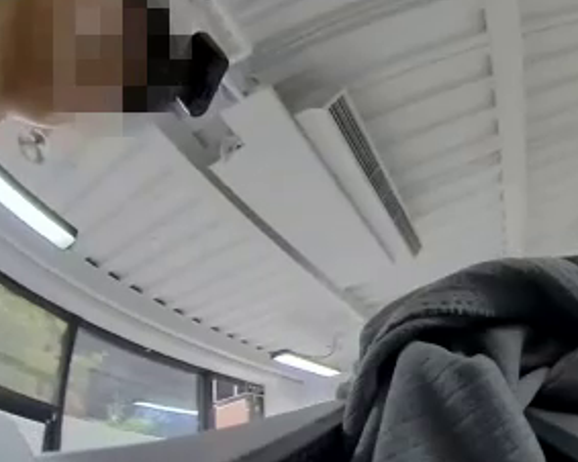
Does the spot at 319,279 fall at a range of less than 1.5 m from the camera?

no

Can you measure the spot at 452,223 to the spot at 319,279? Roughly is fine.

1.3 m

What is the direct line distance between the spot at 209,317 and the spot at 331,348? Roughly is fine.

1.7 m

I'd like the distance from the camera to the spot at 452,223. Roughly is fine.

2.4 m

